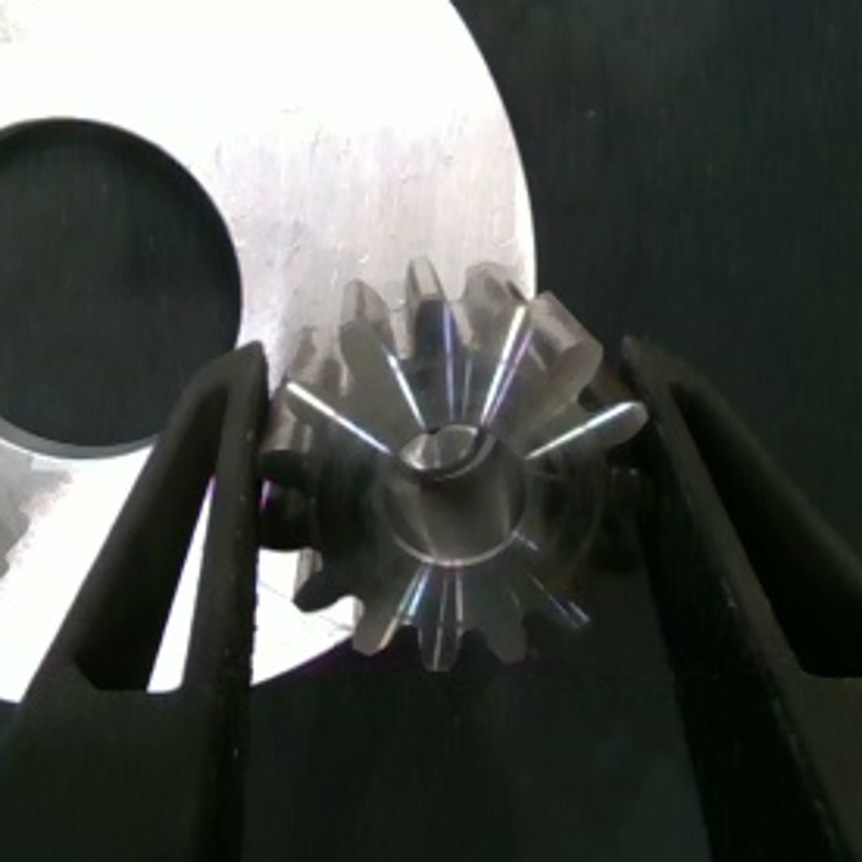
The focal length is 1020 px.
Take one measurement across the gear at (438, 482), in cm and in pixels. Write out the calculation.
Real size ≈ 4.2 cm
Edges: (392, 637), (502, 269)
Size in pixels = √((502 - 392)² + (637 - 269)²) = 384 px
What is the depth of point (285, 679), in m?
0.17
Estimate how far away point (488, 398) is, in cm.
10.1
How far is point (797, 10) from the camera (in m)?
0.15
